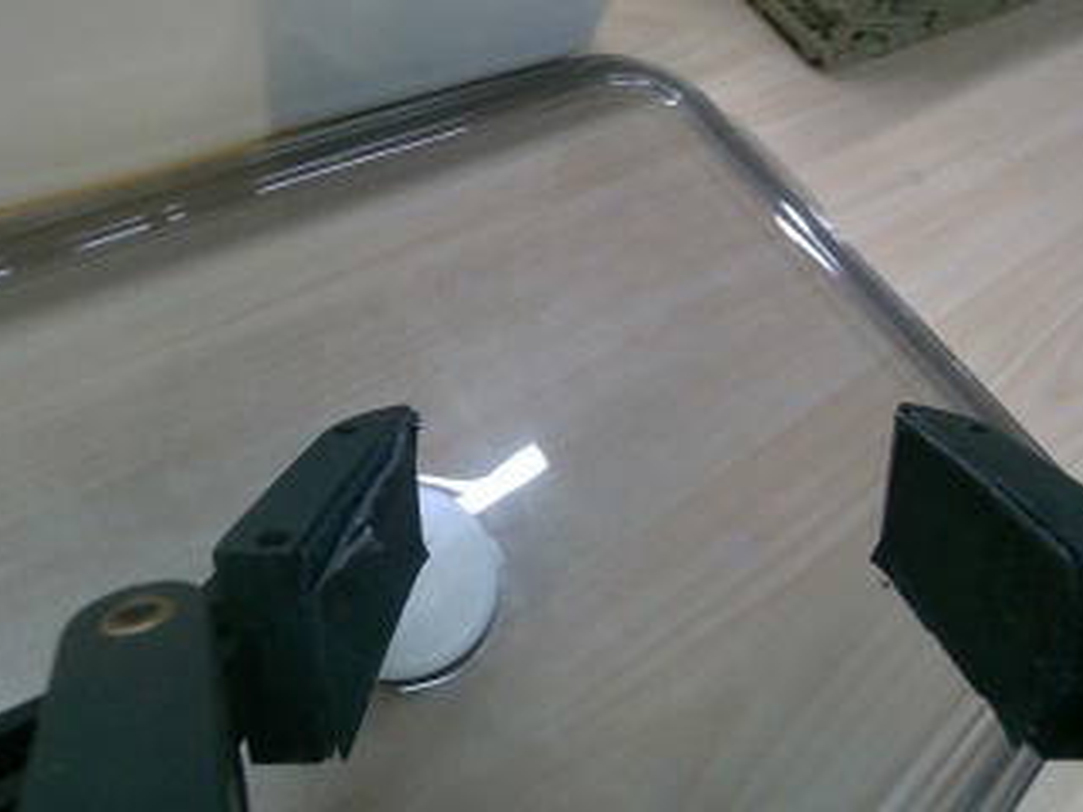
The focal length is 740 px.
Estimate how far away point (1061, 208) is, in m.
0.254
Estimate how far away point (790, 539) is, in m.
0.162
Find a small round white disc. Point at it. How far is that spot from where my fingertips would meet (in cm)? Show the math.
Where the fingertips would meet: pixel (646, 454), depth ≈ 11.4 cm
Small round white disc: pixel (445, 587), depth ≈ 13.3 cm
Forward = object depth - fingertip depth = 13.3 - 11.4 = 1.9 cm
Right of the fingertips ≈ -3.5 cm
Down from the fingertips ≈ 2.5 cm
Distance = √(forward² + right² + down²) = √(1.9² + (-3.5)² + 2.5²) = 4.7 cm
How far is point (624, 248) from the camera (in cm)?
18.9
